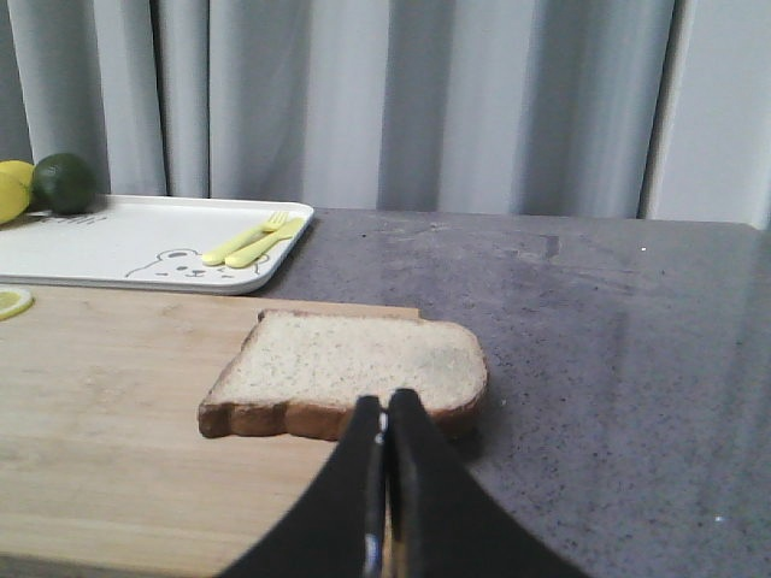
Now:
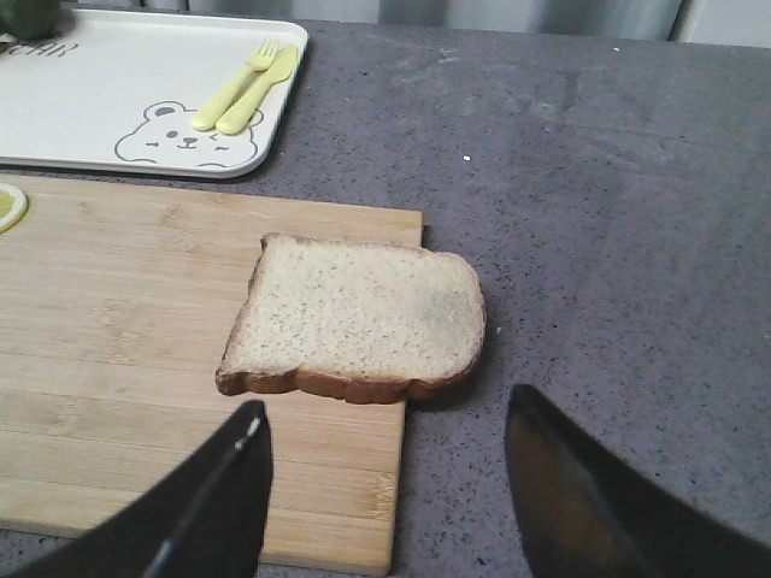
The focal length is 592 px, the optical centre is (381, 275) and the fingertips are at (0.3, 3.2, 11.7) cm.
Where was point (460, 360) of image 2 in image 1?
[462, 397]
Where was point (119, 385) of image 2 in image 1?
[92, 430]
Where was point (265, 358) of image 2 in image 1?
[254, 393]
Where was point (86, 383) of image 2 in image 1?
[56, 428]
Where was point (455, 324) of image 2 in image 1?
[456, 371]
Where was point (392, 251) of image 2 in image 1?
[389, 320]
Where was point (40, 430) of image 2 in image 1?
out of view
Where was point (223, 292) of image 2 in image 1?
[214, 360]
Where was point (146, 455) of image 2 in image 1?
[108, 487]
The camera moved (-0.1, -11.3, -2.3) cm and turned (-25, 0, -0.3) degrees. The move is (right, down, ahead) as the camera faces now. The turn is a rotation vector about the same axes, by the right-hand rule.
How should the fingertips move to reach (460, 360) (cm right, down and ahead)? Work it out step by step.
In image 1: (462, 397)
Lens distortion: small
Corrected for the turn = (462, 397) rotated by (25, 0, 0.3) degrees = (463, 135)
Parallax in y = 135 − 360 = -225 px
Pixels from centre = 135 − 275 = -140 px
Depth = (focal length × move down − pixels from centre × move ahead) / parallax = (592 × (-11.3) − (-140) × (-2.3)) / (-225) = (-6689.6 − 322) / (-225) = -7011.6 / (-225) = 31.2 cm
Right of the camera = (x − centre x) × depth / focal length = (460 − 381) × 31.2 / 592 = 4.2 cm
Down from the camera = (y − centre y) × depth / focal length = (360 − 275) × 31.2 / 592 = 4.5 cm
Offset = (right, down, depth) − fingertips = (4.2, 4.5, 31.2) − (0.3, 3.2, 11.7) = (3.9, 1.3, 19.5) cm
Between the fingers? no
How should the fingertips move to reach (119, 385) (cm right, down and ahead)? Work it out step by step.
In image 1: (92, 430)
Lens distortion: small
Corrected for the turn = (92, 430) rotated by (25, 0, 0.3) degrees = (97, 166)
Parallax in y = 166 − 385 = -219 px
Pixels from centre = 166 − 275 = -109 px
Depth = (focal length × move down − pixels from centre × move ahead) / parallax = (592 × (-11.3) − (-109) × (-2.3)) / (-219) = (-6689.6 − 250.7) / (-219) = -6940.3 / (-219) = 31.7 cm
Right of the camera = (x − centre x) × depth / focal length = (119 − 381) × 31.7 / 592 = -14.0 cm
Down from the camera = (y − centre y) × depth / focal length = (385 − 275) × 31.7 / 592 = 5.9 cm
Offset = (right, down, depth) − fingertips = (-14.0, 5.9, 31.7) − (0.3, 3.2, 11.7) = (-14.3, 2.7, 20.0) cm
Between the fingers? no
